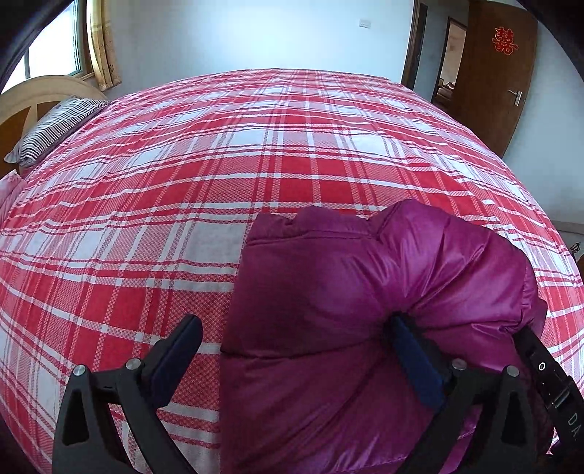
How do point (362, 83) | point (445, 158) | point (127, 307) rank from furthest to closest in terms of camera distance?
point (362, 83) → point (445, 158) → point (127, 307)

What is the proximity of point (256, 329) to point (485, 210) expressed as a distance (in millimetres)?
290

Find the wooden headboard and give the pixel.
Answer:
(33, 95)

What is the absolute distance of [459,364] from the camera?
0.06m

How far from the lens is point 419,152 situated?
276mm

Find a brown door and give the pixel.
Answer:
[500, 73]

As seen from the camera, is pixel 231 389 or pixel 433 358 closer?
pixel 433 358

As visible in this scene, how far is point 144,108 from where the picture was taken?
46.6 centimetres

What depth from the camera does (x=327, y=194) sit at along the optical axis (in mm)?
210

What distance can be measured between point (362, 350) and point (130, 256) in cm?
19.0

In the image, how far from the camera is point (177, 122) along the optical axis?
0.34 meters

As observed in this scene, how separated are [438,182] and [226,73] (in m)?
1.03

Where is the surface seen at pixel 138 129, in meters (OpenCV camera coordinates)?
(-0.343, -0.269, 0.350)

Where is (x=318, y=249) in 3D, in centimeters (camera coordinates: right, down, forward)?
(1.1, -0.1, 10.5)

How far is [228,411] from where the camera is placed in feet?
0.29

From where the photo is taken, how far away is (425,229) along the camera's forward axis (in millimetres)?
103

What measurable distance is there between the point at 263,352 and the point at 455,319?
0.10 metres

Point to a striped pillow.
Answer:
(58,128)

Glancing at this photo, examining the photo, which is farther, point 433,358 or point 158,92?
point 158,92

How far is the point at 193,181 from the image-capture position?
0.22 m

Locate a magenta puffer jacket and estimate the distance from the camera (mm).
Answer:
(347, 292), 100 mm
